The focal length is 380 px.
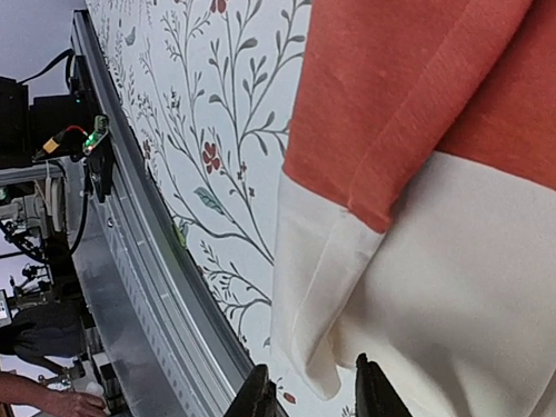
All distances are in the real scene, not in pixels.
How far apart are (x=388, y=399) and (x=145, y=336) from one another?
330 millimetres

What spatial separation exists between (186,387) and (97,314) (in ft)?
1.420

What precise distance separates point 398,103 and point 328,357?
0.090 metres

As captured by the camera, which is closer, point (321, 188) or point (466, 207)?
point (466, 207)

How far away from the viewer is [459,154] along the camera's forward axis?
0.248 feet

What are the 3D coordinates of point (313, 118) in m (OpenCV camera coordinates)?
(0.009, -0.024, 0.097)

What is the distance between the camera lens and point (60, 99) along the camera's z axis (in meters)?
0.350

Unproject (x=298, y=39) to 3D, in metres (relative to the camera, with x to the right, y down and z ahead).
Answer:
(0.006, -0.057, 0.121)

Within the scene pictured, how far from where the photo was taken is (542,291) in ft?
0.208

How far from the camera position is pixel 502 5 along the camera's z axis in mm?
55

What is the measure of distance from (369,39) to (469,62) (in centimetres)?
2.6

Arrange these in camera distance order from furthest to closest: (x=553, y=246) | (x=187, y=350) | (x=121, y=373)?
(x=121, y=373)
(x=187, y=350)
(x=553, y=246)

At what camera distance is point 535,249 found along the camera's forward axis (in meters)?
0.064

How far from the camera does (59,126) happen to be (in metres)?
0.345

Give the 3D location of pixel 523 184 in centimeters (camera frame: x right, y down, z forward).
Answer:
(4.9, -0.4, 6.5)

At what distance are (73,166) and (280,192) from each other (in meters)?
0.538

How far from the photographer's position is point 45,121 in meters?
0.335

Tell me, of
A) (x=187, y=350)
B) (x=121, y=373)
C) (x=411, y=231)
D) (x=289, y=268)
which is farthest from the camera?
(x=121, y=373)

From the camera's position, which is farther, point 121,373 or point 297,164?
point 121,373

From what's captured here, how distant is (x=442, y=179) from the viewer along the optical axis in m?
0.080

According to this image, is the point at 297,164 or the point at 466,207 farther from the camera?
the point at 297,164

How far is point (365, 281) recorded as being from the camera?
0.105 m

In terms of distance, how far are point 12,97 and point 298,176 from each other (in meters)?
0.352
